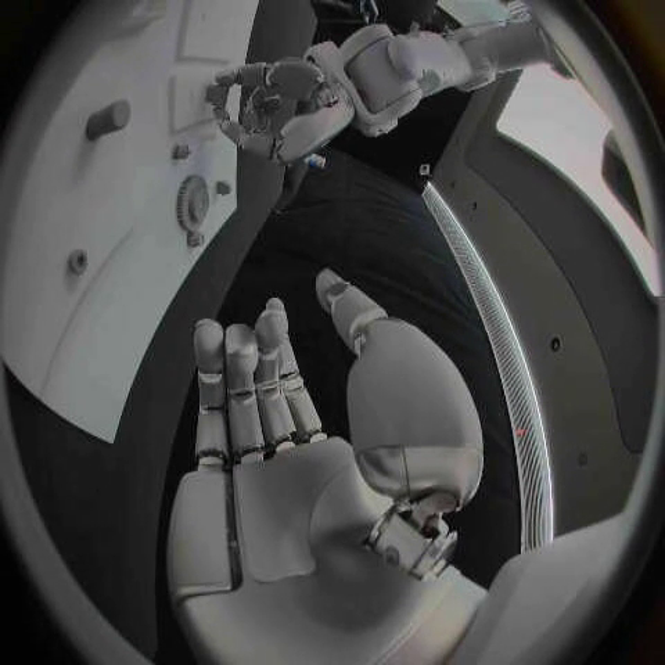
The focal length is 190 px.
The point at (341, 373) further away than the point at (345, 155)? Return a boolean.
Answer: False
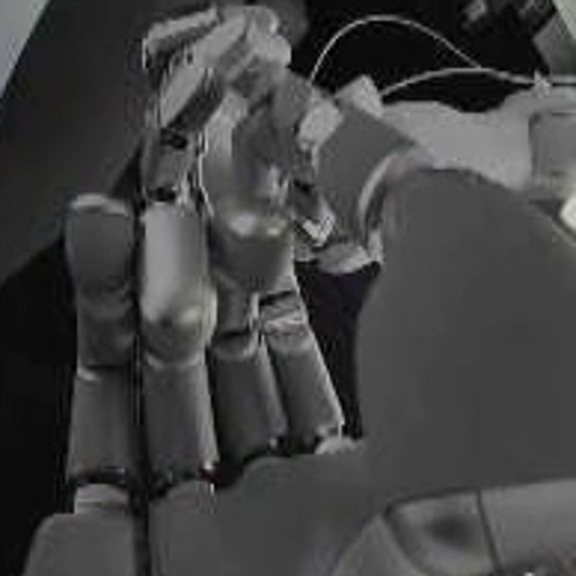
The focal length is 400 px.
The point at (16, 46) further away than the point at (69, 37)? Return a boolean.
Answer: False
